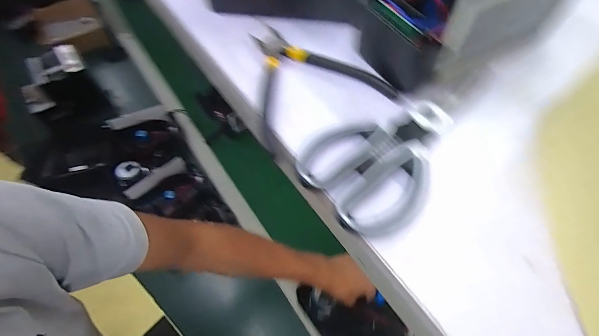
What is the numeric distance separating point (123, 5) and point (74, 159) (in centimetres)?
65.0

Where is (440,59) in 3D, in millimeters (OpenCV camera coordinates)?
(107, -83, 240)

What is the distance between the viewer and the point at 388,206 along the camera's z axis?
210mm

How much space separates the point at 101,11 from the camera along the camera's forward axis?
1.19 m

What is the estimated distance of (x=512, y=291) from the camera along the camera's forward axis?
0.656ft

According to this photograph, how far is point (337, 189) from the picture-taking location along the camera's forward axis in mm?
220

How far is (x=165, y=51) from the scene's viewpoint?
97.8 cm

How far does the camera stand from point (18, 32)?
111.3cm

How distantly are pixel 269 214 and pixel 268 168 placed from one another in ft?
0.44

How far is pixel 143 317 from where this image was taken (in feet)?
2.08

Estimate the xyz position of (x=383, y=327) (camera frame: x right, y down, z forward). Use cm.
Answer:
(14.8, 28.0, 55.3)

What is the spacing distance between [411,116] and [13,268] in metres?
0.30

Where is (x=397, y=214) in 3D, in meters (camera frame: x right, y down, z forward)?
(0.065, 0.031, 0.209)

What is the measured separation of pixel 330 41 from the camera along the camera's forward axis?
32.3 centimetres

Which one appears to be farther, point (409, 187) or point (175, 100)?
point (175, 100)

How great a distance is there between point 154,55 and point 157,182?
0.50 meters

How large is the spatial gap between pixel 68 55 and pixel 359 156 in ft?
3.20

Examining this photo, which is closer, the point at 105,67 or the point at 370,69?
the point at 370,69

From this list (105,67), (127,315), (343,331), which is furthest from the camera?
(105,67)

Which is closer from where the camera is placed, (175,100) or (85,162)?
(85,162)

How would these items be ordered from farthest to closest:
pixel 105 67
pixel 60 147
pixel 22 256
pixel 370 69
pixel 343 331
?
pixel 105 67 > pixel 60 147 > pixel 343 331 > pixel 370 69 > pixel 22 256

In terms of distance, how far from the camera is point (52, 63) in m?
0.87

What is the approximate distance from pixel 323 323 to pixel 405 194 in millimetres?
457
